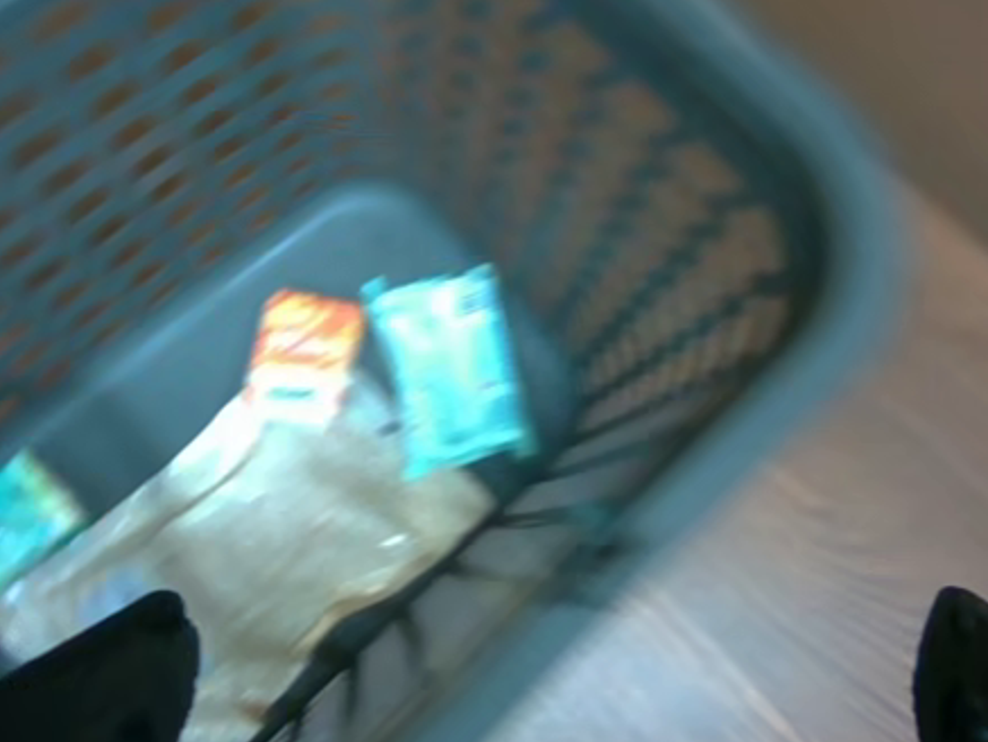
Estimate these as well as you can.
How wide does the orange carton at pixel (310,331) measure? 5.8cm.
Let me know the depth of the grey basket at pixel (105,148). 32.9cm.
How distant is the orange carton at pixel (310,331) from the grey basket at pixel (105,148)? 14.7cm.
